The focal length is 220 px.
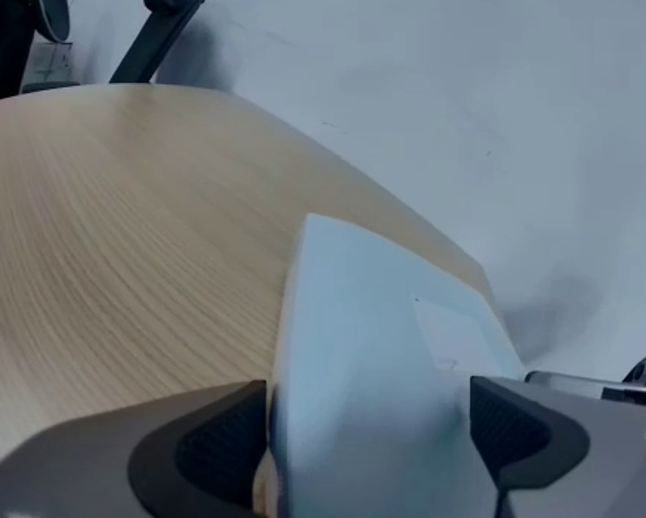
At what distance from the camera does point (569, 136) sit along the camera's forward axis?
12.63 inches

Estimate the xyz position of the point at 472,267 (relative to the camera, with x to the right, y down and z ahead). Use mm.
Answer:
(391, 17, 502)

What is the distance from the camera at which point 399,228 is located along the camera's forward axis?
0.424 m

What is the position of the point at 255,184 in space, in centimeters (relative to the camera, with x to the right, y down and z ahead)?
(-9.1, -9.7, 29.2)

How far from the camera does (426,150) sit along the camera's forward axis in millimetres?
517

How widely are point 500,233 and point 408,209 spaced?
281mm

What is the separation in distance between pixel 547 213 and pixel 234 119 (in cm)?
83.6

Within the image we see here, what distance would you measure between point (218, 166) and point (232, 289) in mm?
198

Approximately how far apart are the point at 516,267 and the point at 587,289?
0.311 metres

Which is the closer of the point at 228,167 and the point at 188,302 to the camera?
the point at 188,302

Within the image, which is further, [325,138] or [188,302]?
[325,138]

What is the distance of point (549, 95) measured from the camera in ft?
1.020

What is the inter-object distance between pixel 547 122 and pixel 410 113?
0.370m

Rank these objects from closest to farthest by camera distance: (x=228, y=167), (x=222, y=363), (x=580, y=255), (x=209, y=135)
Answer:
(x=222, y=363)
(x=228, y=167)
(x=209, y=135)
(x=580, y=255)

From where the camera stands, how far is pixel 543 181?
40.0 centimetres

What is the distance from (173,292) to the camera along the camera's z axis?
143 millimetres

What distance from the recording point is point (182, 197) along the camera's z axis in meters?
0.213

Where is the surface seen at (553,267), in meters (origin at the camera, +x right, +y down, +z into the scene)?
(0.694, 0.012, 0.453)

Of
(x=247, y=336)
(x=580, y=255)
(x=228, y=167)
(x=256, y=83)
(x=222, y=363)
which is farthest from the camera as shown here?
(x=256, y=83)

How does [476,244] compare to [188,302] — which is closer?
[188,302]

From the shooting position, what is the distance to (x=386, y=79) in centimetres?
48.4

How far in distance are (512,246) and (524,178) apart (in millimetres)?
200

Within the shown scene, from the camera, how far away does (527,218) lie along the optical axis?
454 mm
